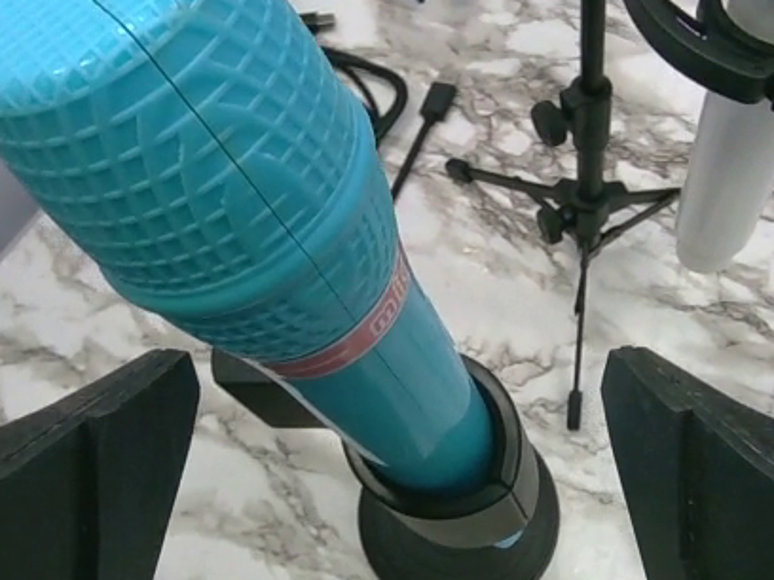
Question: Which horizontal side of the blue microphone does the robot's hand occupy in the photo?
Answer: Right.

Question: Is the black tripod stand at pixel (x=577, y=205) positioned to the right of the end effector?
Answer: Yes.

Question: The blue microphone is the target. Does the black tripod stand at pixel (x=577, y=205) need to go farther from the camera or closer to it to reach it? Answer with one word.
Answer: Closer.

